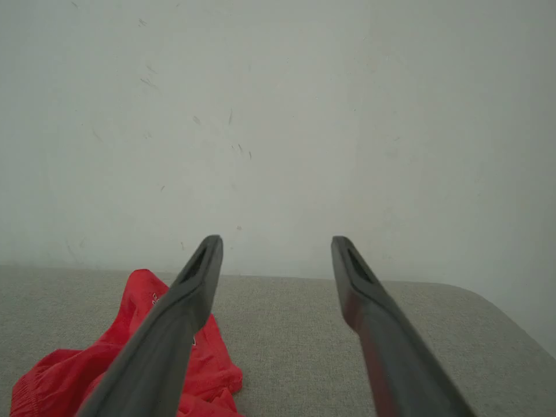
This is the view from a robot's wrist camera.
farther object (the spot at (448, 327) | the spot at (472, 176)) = the spot at (472, 176)
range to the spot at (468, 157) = 51.8 cm
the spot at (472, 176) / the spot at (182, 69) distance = 56.7 cm
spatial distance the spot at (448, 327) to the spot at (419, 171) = 27.7 cm
